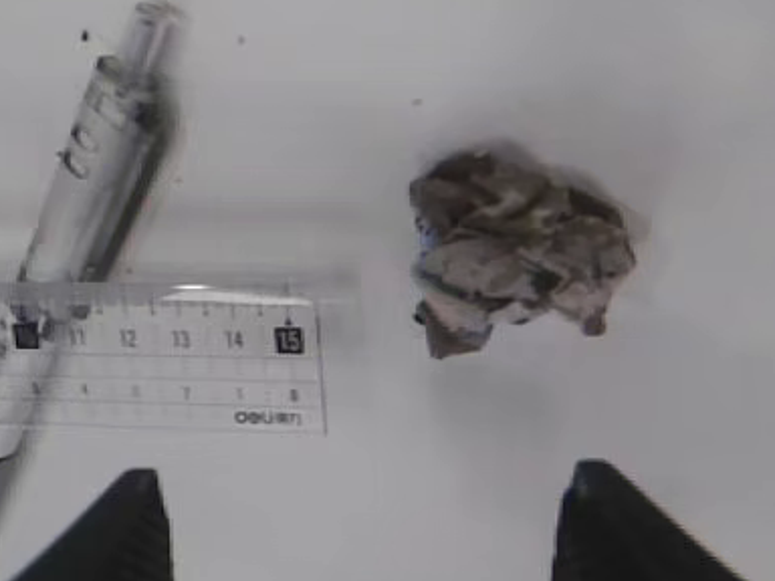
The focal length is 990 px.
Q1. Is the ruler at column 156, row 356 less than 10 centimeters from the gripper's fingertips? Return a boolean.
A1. True

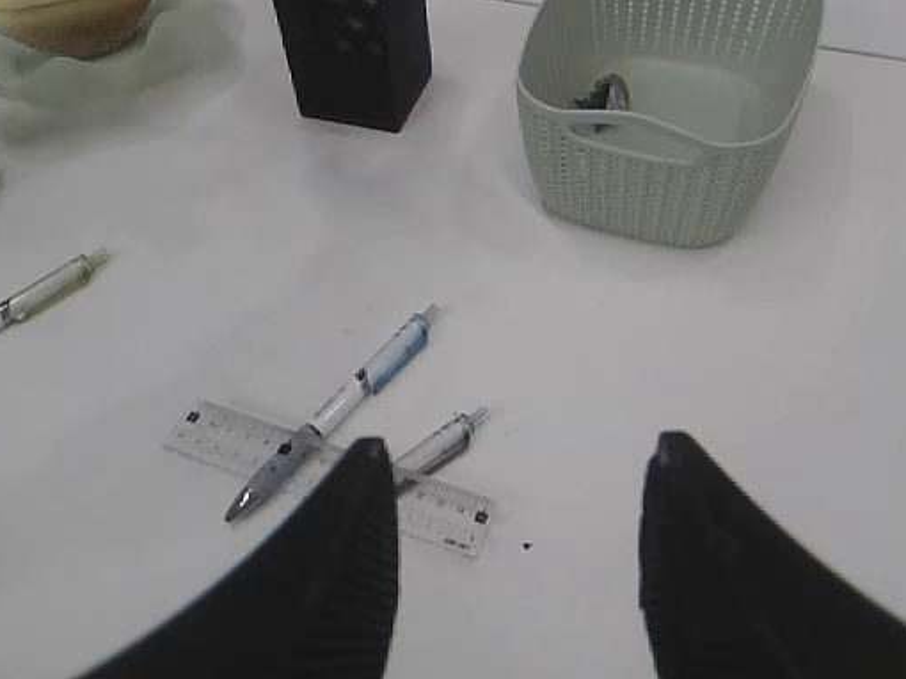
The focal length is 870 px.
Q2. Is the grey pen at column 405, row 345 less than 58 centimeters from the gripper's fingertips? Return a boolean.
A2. True

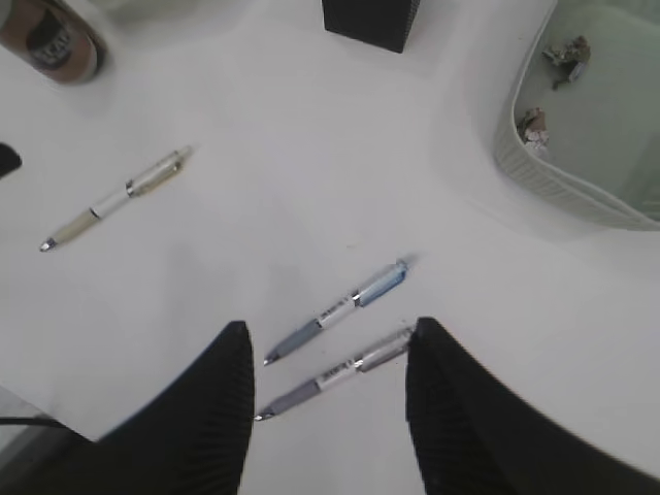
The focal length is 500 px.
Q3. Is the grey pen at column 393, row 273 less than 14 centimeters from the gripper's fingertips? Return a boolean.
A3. False

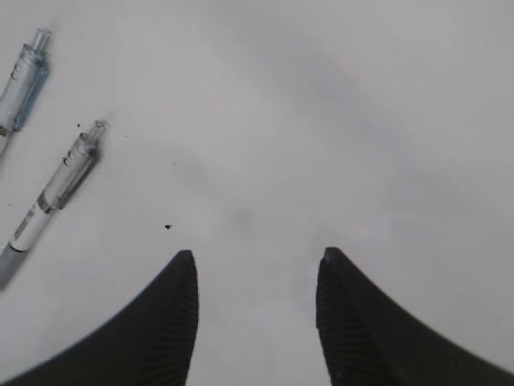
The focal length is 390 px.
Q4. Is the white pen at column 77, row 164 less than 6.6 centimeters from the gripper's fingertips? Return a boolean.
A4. False

